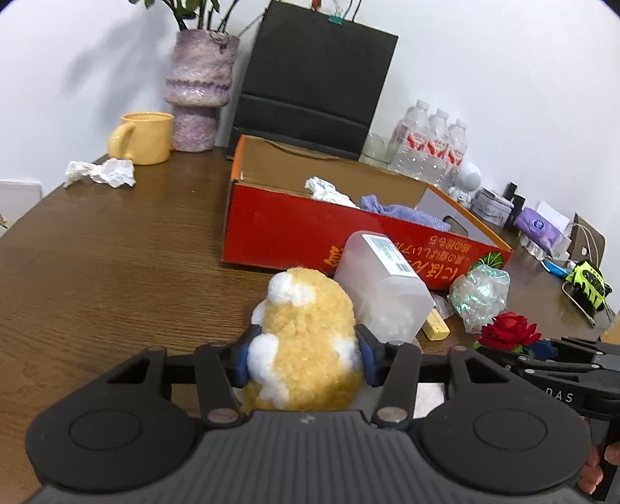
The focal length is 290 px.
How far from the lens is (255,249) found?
22.3 centimetres

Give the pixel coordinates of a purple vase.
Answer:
[200,89]

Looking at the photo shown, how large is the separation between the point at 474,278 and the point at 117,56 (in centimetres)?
78.8

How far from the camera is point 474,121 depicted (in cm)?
62.4

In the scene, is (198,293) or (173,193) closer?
(198,293)

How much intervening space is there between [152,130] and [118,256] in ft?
0.87

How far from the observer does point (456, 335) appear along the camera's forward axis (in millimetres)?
250

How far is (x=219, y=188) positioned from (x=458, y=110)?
63.0 centimetres

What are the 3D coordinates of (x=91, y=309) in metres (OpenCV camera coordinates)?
(-0.157, 0.036, 0.165)

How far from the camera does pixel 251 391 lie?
0.11m

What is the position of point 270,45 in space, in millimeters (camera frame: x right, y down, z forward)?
(-66, -377, 404)

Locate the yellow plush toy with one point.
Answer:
[306, 341]

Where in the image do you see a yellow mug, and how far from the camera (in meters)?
(145, 136), 0.373 meters

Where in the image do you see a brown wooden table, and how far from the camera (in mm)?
(116, 252), 221 mm

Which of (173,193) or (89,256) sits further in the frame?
(173,193)

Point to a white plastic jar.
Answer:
(384, 287)

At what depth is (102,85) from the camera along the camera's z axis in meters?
0.45

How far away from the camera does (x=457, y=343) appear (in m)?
0.24

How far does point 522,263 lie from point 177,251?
2.155ft

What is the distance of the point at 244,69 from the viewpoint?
0.49 metres

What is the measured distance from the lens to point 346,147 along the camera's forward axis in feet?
1.74

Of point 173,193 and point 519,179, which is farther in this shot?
point 519,179
